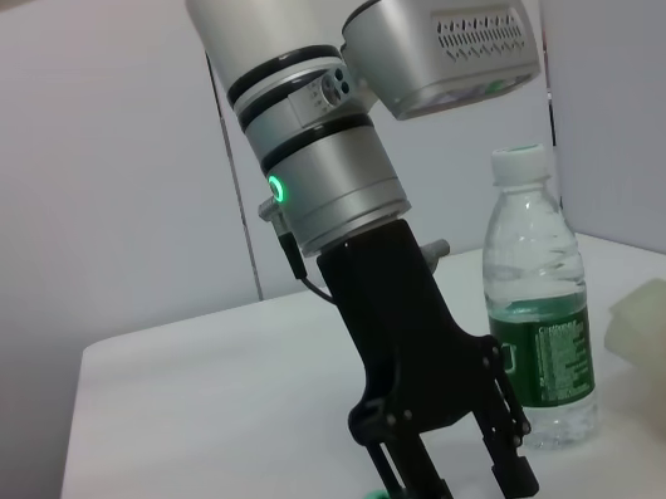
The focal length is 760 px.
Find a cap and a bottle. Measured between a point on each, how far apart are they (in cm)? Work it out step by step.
Cap: at (523, 165), depth ≈ 42.2 cm
Bottle: at (534, 285), depth ≈ 43.3 cm
Offset in the image plane ≈ 6.8 cm
Depth offset = 43.3 - 42.2 = 1.1 cm
Distance = √(offset in the image plane² + depth offset²) = √(6.8² + 1.1²) = 6.9 cm
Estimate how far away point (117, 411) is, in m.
0.619
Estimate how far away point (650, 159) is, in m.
0.796
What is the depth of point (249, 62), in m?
0.326
